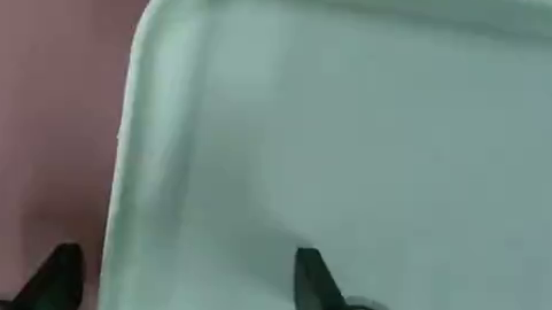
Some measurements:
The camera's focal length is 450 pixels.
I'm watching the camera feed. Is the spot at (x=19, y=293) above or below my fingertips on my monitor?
Below

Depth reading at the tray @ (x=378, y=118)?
~14.5 centimetres

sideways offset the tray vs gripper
Right: 6.2 centimetres

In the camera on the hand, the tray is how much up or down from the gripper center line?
Up: 5.0 centimetres

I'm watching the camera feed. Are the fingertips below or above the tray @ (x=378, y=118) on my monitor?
Below

